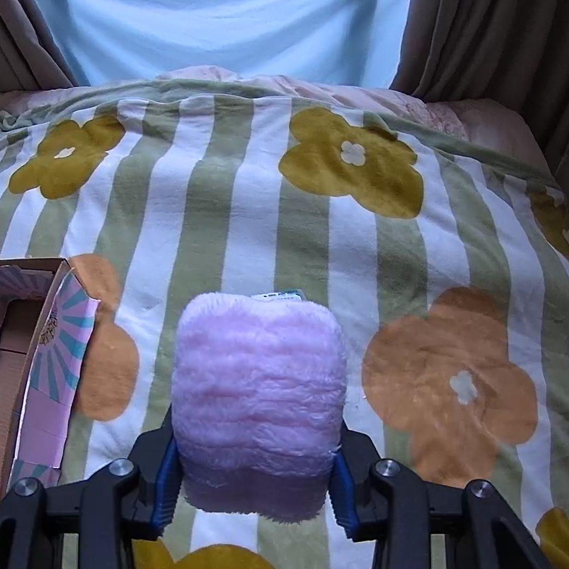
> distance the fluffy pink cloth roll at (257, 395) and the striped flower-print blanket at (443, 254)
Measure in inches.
They're about 16.5 in apart.
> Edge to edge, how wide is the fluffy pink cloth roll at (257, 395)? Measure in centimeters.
That'd be about 4.8 cm.
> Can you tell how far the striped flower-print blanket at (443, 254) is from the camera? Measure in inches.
15.5 in or so.
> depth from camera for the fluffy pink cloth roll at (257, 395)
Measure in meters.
Roughly 0.085 m from the viewpoint.
